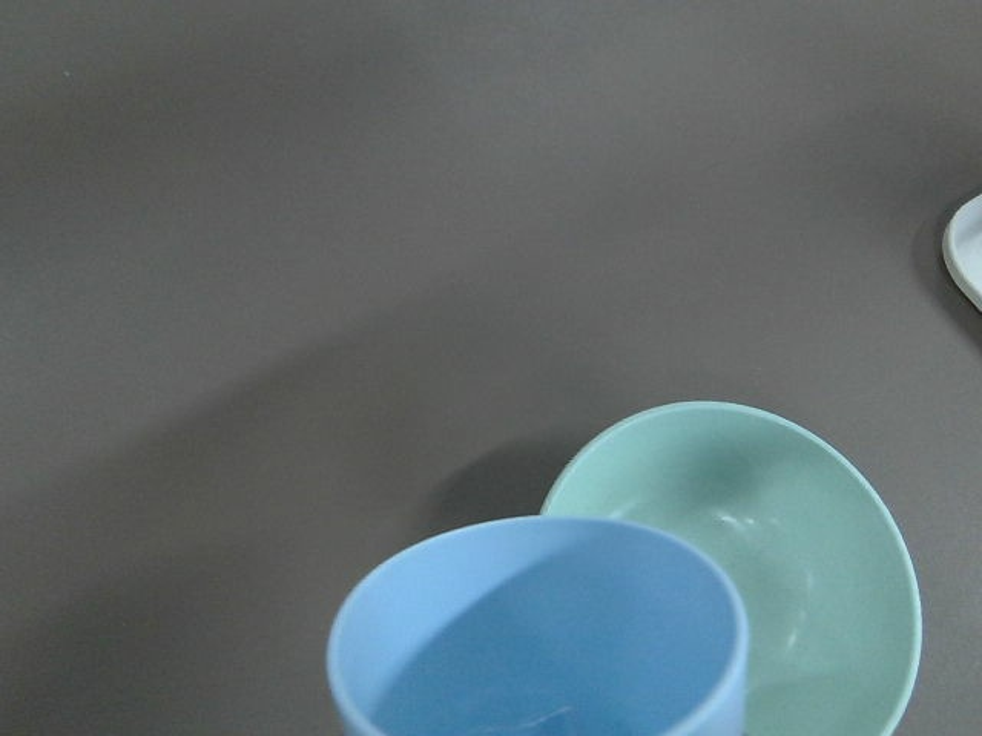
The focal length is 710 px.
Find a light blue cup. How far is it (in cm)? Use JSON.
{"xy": [530, 624], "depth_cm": 16.9}
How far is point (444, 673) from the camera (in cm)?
16.2
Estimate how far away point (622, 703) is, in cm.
16.5
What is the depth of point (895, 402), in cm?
33.0
